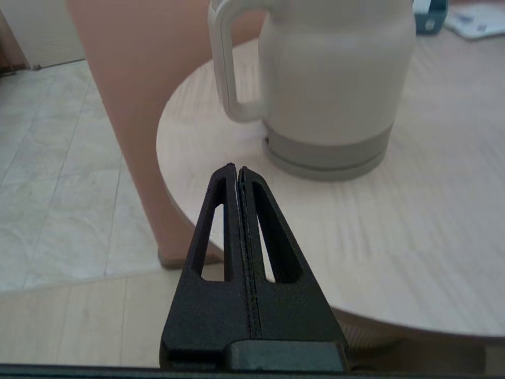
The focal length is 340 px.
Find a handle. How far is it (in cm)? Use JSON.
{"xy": [240, 112], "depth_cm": 35.8}
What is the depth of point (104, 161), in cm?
170.0
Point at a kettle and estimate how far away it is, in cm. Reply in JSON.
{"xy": [335, 45], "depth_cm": 28.5}
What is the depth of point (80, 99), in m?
2.17
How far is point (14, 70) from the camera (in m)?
2.62
